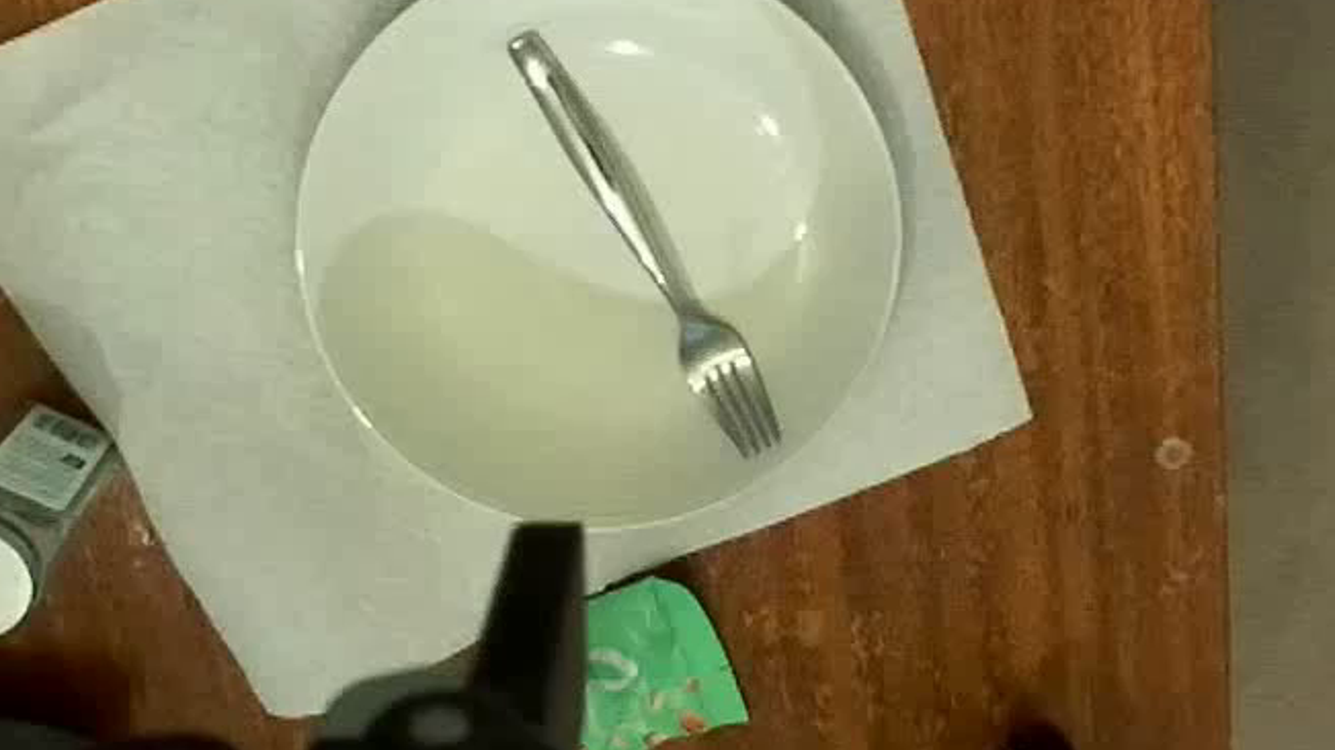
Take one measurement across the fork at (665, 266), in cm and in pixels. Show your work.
Real span ≈ 18.0 cm
Endpoints: (537, 33), (766, 450)
Span in the image = sqrt((766 - 537)^2 + (450 - 33)^2) = 476 px
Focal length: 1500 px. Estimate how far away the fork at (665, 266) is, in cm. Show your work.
Depth = focal length * real span / span in the image = 1500 * 18.0 / 476 = 56.7 cm
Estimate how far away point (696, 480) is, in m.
0.592
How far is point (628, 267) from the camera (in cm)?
57.2
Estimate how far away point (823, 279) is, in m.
0.577
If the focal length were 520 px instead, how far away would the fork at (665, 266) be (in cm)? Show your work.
Depth = focal length * real span / span in the image = 520 * 18.0 / 476 = 19.7 cm
